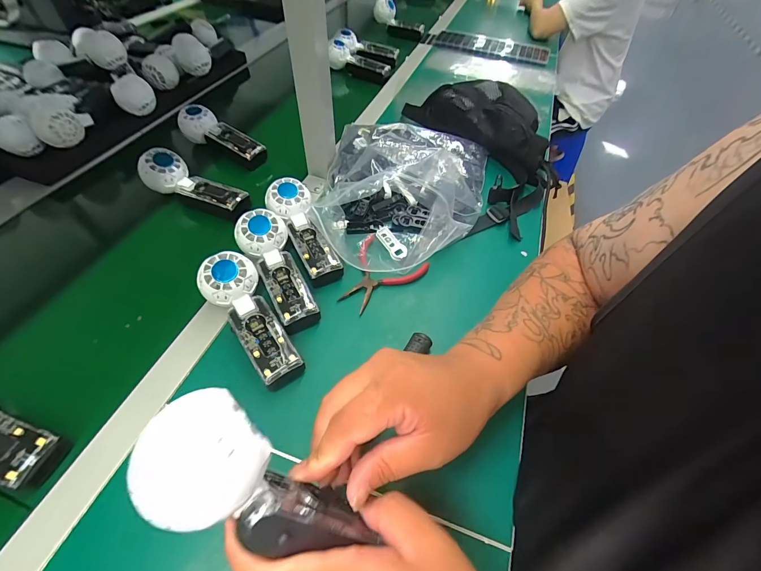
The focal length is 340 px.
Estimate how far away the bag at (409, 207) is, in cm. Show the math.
Opposite edges: (311, 205), (482, 204)
Actual size across the line of sight ~ 26.3 cm
Size in pixels = sqrt((482 - 311)**2 + (205 - 204)**2) = 171 px
Distance = focal length * actual size / size in pixels = 340 * 26.3 / 171 = 52.3 cm
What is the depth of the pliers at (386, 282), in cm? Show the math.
Opposite edges: (372, 234), (338, 302)
Actual size across the line of sight ~ 10.0 cm
Size in pixels = sqrt((372 - 338)**2 + (302 - 234)**2) = 76 px
Distance = focal length * actual size / size in pixels = 340 * 10.0 / 76 = 44.7 cm
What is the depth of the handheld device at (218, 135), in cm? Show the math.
Opposite edges: (179, 112), (260, 165)
Actual size across the line of sight ~ 17.3 cm
Size in pixels = sqrt((260 - 179)**2 + (165 - 112)**2) = 97 px
Distance = focal length * actual size / size in pixels = 340 * 17.3 / 97 = 60.6 cm
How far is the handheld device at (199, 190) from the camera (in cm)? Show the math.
Opposite edges: (138, 159), (245, 211)
Actual size across the line of sight ~ 17.8 cm
Size in pixels = sqrt((245 - 138)**2 + (211 - 159)**2) = 119 px
Distance = focal length * actual size / size in pixels = 340 * 17.8 / 119 = 50.9 cm
